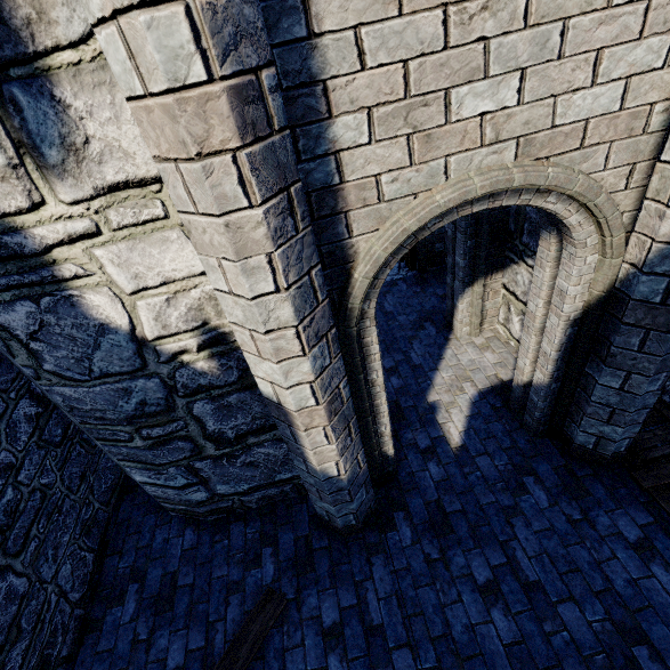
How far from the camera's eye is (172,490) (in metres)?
3.98

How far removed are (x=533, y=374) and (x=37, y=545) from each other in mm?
5498

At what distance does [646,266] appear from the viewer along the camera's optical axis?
2.67m

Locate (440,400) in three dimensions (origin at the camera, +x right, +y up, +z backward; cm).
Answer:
(147, -91, -513)

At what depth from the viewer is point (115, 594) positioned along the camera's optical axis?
3955 mm

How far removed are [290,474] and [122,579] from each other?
2.19 meters

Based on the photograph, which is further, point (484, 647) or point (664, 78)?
point (484, 647)

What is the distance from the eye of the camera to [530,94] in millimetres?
2124

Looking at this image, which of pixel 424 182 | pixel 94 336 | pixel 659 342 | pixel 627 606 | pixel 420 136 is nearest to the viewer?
pixel 420 136

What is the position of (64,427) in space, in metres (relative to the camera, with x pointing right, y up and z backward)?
(-3.16, -1.08, -4.24)

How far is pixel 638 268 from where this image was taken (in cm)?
275

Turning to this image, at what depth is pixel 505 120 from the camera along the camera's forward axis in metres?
2.19

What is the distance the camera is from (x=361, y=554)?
3828mm

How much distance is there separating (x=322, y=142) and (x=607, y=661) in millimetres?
4398

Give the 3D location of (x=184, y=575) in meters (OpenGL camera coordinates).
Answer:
(-1.64, -2.62, -3.97)

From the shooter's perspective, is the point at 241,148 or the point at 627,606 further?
the point at 627,606

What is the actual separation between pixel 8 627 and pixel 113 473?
75.8 inches

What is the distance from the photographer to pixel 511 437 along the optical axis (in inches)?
178

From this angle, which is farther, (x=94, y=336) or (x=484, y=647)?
(x=484, y=647)

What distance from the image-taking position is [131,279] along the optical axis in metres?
2.41

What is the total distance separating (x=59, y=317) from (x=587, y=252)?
3.93 meters

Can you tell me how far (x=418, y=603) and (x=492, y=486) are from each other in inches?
56.8

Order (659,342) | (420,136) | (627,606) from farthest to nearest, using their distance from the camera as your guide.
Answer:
(627,606)
(659,342)
(420,136)
